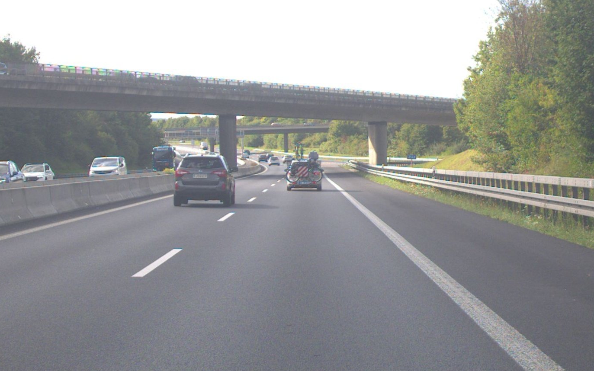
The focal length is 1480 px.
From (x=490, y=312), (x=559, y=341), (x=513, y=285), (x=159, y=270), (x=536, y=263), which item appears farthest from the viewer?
(x=536, y=263)

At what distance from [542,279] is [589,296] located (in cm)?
225

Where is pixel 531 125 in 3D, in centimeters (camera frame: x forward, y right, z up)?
(6489, 1028, 263)

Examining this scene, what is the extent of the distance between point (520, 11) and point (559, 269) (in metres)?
53.2

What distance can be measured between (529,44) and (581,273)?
52.8 meters

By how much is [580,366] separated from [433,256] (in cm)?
1246

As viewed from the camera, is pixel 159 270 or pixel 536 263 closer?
pixel 159 270

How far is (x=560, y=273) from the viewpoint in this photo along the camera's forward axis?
65.7 feet

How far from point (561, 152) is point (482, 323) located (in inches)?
1931

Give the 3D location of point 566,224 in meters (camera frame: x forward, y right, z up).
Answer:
(30.92, 5.63, -0.81)

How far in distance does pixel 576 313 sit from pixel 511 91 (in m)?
57.1

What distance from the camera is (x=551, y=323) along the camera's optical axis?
552 inches

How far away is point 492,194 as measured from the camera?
51.2m

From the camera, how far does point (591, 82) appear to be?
44.8 metres

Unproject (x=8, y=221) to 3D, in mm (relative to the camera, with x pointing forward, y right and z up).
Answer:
(32370, -6291, -775)

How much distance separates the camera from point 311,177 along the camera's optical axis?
7340 cm

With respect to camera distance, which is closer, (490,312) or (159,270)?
(490,312)

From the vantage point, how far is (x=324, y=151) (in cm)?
7436

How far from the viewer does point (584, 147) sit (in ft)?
161

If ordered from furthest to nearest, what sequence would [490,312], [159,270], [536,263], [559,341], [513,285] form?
[536,263], [159,270], [513,285], [490,312], [559,341]

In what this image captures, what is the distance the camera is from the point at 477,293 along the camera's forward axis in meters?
17.1

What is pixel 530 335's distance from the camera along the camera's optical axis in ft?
42.9
